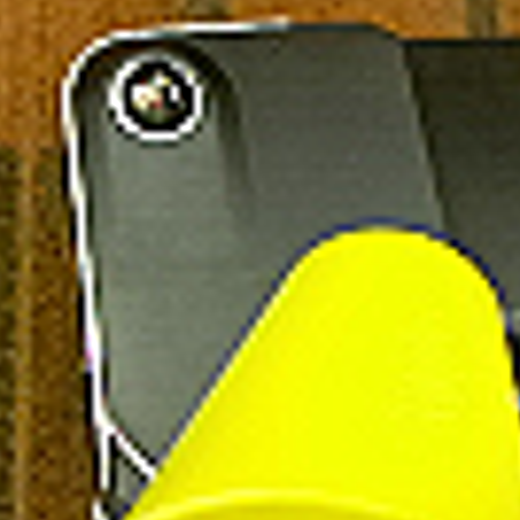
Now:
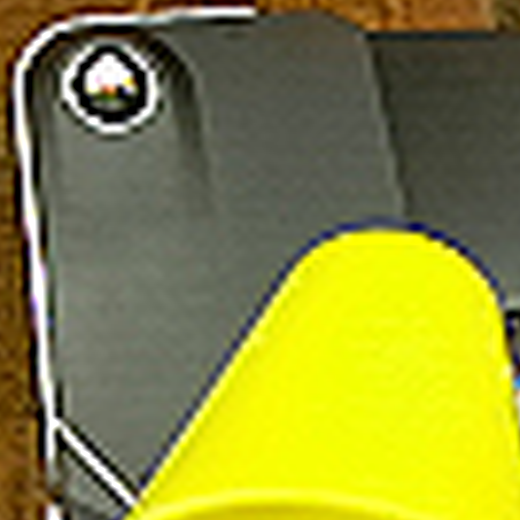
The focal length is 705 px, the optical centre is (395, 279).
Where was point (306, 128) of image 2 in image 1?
[345, 136]
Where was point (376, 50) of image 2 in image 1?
[410, 57]
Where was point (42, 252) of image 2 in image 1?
[92, 260]
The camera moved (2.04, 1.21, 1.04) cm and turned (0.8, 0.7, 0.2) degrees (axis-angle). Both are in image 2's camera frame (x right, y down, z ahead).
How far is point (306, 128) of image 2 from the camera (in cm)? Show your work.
Match in image 1: (345, 136)
Lens distortion: small
Without the rotation = (345, 136) rotated by (-0.8, -0.7, -0.2) degrees = (336, 146)
Shift in x = 336 − 306 = 30 px
Pixels from centre = 336 − 395 = -59 px
Depth = (focal length × move right − pixels from centre × move ahead) ÷ shift = (705 × 2.04 − (-59) × 1.04) ÷ 30 = (1438.2 − (-61.36)) ÷ 30 = 1499.56 ÷ 30 = 50.0 cm
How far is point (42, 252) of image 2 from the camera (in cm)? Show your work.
Match in image 1: (92, 260)
Lens distortion: small
Without the rotation = (92, 260) rotated by (-0.8, -0.7, -0.2) degrees = (82, 271)
Shift in x = 82 − 42 = 40 px
Pixels from centre = 82 − 395 = -313 px
Depth = (focal length × move right − pixels from centre × move ahead) ÷ shift = (705 × 2.04 − (-313) × 1.04) ÷ 40 = (1438.2 − (-325.52)) ÷ 40 = 1763.72 ÷ 40 = 44.1 cm
